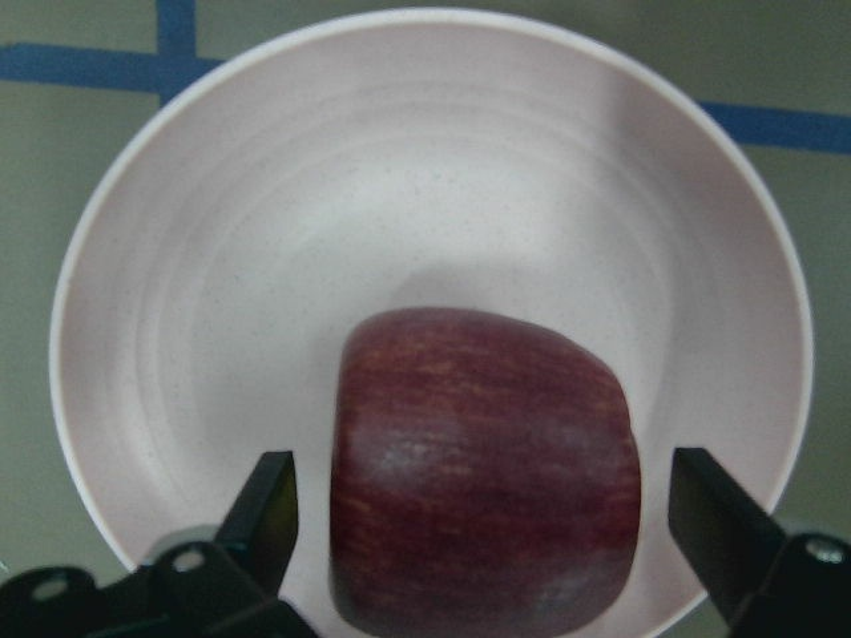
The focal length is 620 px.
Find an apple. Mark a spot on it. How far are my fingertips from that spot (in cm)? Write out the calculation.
Where the fingertips would meet: pixel (480, 467), depth ≈ 15.9 cm
Apple: pixel (486, 475), depth ≈ 11.2 cm
Forward = object depth - fingertip depth = 11.2 - 15.9 = -4.7 cm
Right of the fingertips ≈ -0.2 cm
Down from the fingertips ≈ -1.0 cm
Straight-line distance = √(forward² + right² + down²) = √((-4.7)² + (-0.2)² + (-1.0)²) = 4.8 cm
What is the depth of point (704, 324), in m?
0.174
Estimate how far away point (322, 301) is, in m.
0.178
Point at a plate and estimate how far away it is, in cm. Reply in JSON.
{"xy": [382, 160], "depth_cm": 16.4}
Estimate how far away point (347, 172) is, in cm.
16.5
